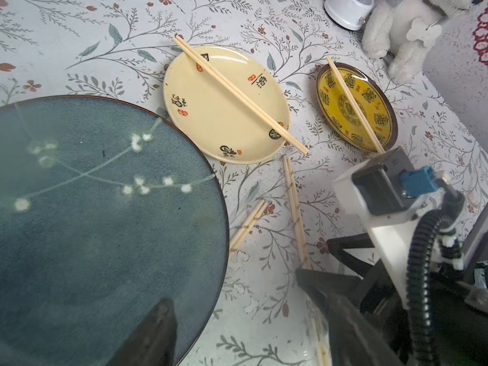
(1) Left or right: which way must the jaws travel to line up with the yellow dish at (338, 110)?
Solution: The answer is right.
(2) Distance of the dark blue-green plate at (59, 211) from the lens? Report lengths in centimeters.
Solution: Approximately 19.7 centimetres.
(3) Would you say the dark blue-green plate at (59, 211) is left or right of the gripper?
Solution: Should be left.
(4) Fingertips: closer than 9.8 centimetres to the cream plate at (228, 132)? Write 1 for yes and 0 for no.
Solution: 0
